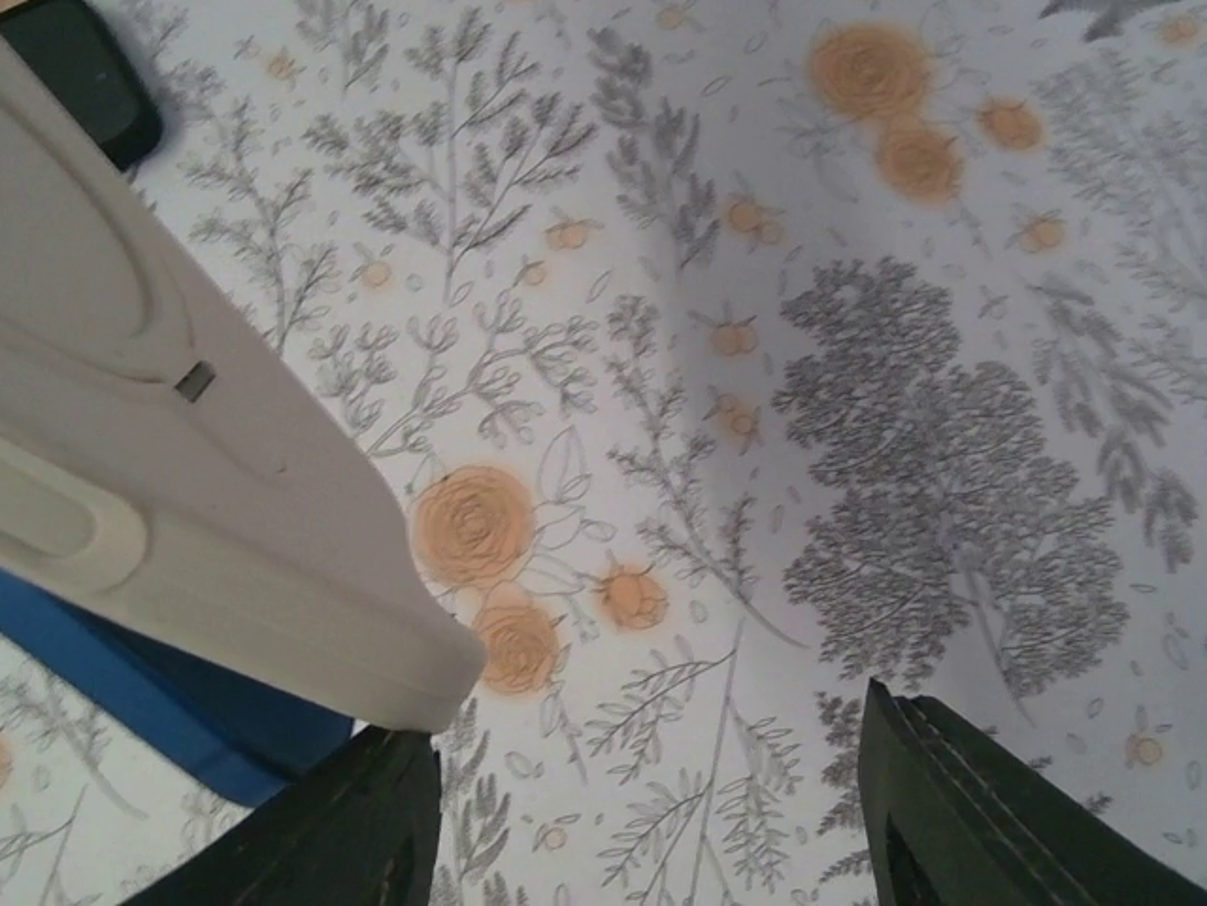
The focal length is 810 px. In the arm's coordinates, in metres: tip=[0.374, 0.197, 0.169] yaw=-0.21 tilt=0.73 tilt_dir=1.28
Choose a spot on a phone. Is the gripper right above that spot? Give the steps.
Phone: pixel (127, 127)
Where the gripper would land: (638, 719)
Offset right in the picture ≈ -0.182 m
Offset up in the picture ≈ 0.198 m
Picture right, in the arm's axes = (cos(yaw), sin(yaw)) = (cos(-0.21), sin(-0.21)) = (0.978, -0.208)
Picture up, in the arm's axes = (-sin(yaw), cos(yaw)) = (0.208, 0.978)
Move = offset right * picture right + offset up * picture up = -0.182 * (0.978, -0.208) + 0.198 * (0.208, 0.978) = (-0.137, 0.232) m
New position = tip + move = (0.374, 0.197) + (-0.137, 0.232) = (0.237, 0.429) m
Distance to move = sqrt((-0.137)^2 + 0.232^2) = 0.269 m
Lined up (within 0.02 m)? 0.269 >= 0.02, so no
